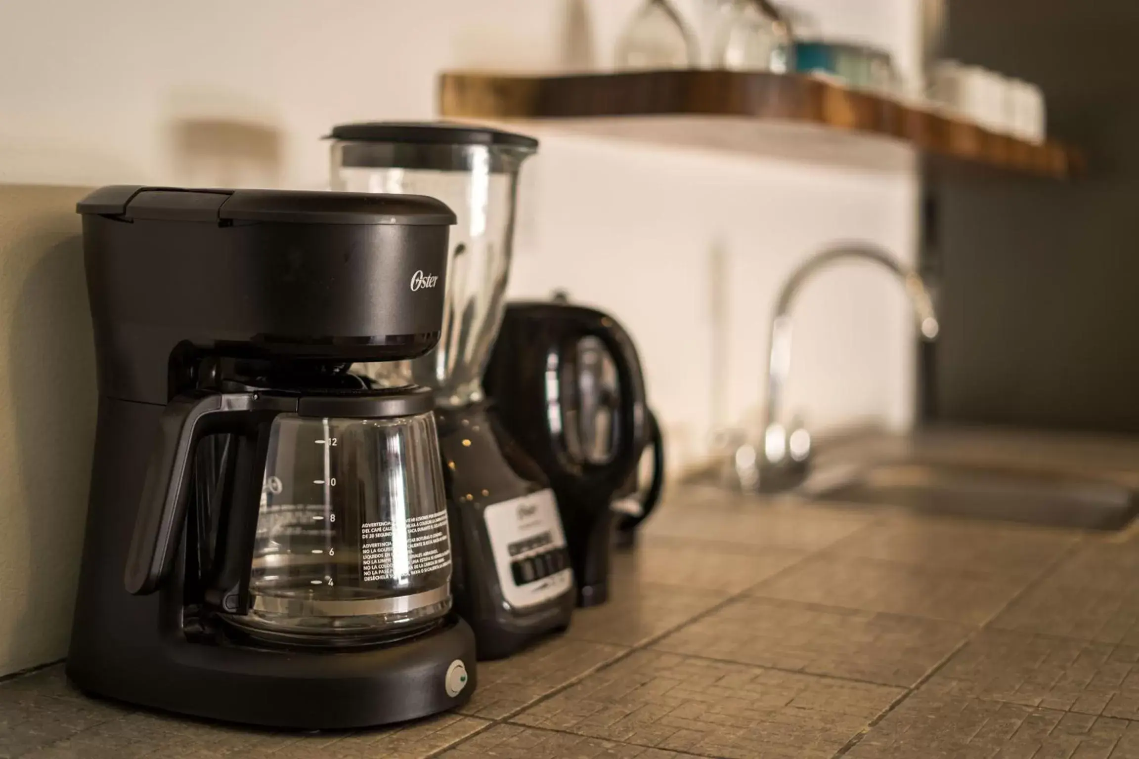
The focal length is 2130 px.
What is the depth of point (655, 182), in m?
2.16
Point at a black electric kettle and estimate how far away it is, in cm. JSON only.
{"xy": [574, 420], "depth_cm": 167.2}
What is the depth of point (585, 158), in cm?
201.2
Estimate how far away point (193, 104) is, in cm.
152.1
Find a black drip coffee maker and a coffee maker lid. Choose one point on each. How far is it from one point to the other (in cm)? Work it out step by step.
Black drip coffee maker: pixel (268, 460), depth ~ 131.8 cm
Coffee maker lid: pixel (264, 205), depth ~ 126.4 cm
Gap across the image ~ 15.3 cm
Depth gap = 131.8 - 126.4 = 5.4 cm
Distance = sqrt(gap across the image**2 + depth gap**2) = sqrt(15.3**2 + 5.4**2) = 16.2 cm
